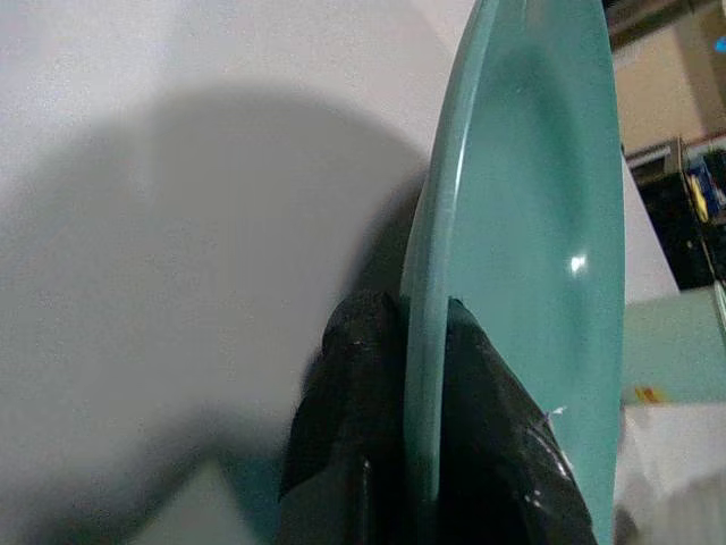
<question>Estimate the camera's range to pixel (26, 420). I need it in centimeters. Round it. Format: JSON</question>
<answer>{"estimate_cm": 8}</answer>
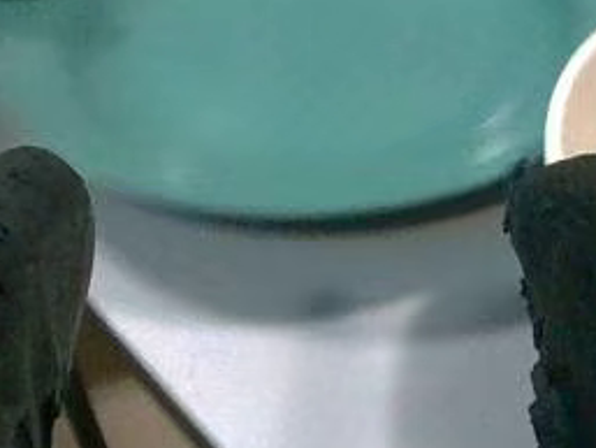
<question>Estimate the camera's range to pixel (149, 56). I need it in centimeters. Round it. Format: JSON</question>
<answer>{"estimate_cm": 34}</answer>
